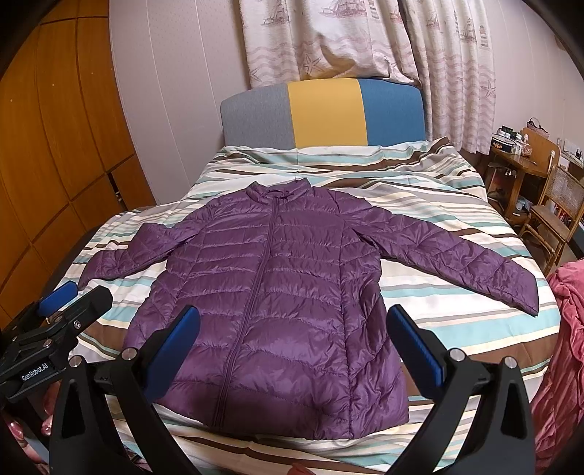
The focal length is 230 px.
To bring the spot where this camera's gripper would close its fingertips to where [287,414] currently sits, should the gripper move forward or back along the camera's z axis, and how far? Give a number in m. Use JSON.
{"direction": "forward", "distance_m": 0.076}

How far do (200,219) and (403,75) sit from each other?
4.356 feet

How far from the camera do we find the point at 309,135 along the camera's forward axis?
3.516 feet

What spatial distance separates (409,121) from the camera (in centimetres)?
100.0

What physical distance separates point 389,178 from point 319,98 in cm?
60.5

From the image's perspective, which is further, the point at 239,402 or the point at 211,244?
the point at 211,244

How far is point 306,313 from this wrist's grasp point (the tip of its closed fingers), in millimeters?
205

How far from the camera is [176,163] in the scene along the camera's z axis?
1541 mm

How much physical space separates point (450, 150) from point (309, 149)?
2.426 feet

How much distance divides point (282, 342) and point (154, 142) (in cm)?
183.7

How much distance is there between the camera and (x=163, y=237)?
50.8 cm

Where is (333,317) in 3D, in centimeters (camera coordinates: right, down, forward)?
(6.3, 10.8, 31.5)

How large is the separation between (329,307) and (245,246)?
0.24m

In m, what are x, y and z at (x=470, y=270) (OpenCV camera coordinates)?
(0.360, 0.051, 0.343)

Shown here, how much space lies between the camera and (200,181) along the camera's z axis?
89.3cm

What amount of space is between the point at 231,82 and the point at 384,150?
1.05m

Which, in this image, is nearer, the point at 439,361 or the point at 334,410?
the point at 439,361

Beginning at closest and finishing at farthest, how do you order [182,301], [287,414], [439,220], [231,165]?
[287,414], [182,301], [439,220], [231,165]

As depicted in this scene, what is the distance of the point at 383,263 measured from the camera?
1.341 ft

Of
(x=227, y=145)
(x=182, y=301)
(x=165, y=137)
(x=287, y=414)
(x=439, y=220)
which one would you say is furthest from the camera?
(x=165, y=137)

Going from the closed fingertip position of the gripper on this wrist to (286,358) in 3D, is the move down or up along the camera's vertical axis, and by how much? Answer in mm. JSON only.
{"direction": "down", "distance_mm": 111}

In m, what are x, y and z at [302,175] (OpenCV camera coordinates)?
(0.040, -0.250, 0.790)

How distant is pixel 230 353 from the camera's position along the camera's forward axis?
270 millimetres

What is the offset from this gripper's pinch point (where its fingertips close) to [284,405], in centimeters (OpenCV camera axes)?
(-0.9, 15.1, 8.5)

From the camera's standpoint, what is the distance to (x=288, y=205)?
583 millimetres

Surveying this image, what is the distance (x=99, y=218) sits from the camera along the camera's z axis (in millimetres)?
1112

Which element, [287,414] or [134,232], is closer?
[287,414]
